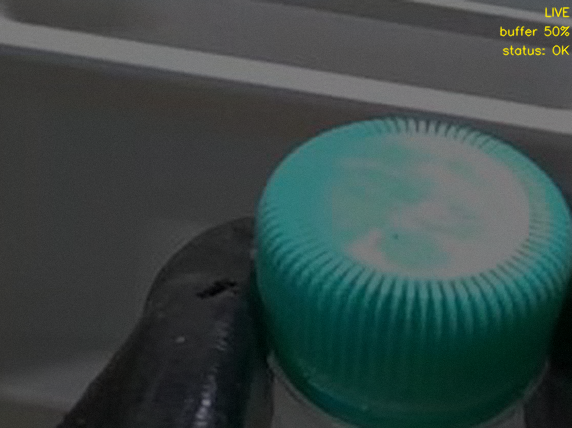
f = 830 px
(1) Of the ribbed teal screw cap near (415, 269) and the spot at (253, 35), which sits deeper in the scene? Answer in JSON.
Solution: {"value": "spot at (253, 35)"}
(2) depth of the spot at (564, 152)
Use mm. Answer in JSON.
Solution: {"value_mm": 400}
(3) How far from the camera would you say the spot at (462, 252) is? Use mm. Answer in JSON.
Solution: {"value_mm": 72}
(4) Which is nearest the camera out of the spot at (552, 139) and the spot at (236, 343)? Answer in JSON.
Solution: {"value": "spot at (236, 343)"}
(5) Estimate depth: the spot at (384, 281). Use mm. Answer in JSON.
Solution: {"value_mm": 69}
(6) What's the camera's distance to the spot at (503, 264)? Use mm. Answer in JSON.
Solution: {"value_mm": 70}
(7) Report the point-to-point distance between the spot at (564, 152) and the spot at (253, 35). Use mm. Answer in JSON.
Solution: {"value_mm": 164}
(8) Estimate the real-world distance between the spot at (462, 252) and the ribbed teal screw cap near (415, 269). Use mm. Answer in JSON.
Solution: {"value_mm": 5}
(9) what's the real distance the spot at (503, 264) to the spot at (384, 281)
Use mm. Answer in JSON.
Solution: {"value_mm": 11}
